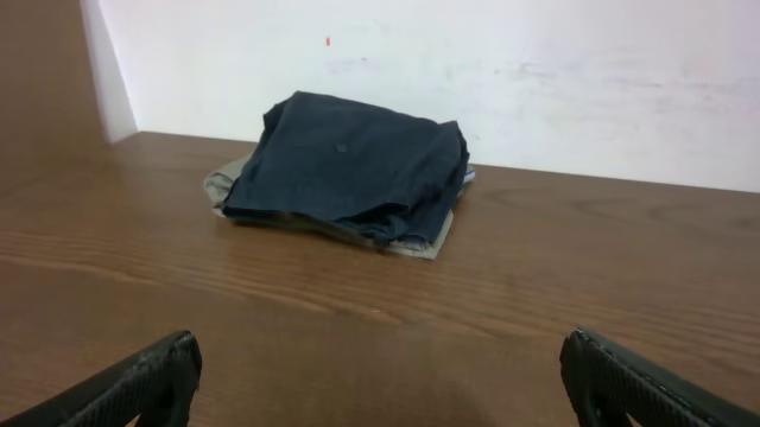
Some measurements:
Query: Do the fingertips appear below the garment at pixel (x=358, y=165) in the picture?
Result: Yes
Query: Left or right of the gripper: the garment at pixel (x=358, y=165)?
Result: Left
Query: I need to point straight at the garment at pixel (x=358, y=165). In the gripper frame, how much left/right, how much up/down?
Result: Left 0.027 m, down 0.066 m
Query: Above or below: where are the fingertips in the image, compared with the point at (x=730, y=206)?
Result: Below
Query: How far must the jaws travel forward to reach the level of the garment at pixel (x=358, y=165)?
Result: 0.332 m
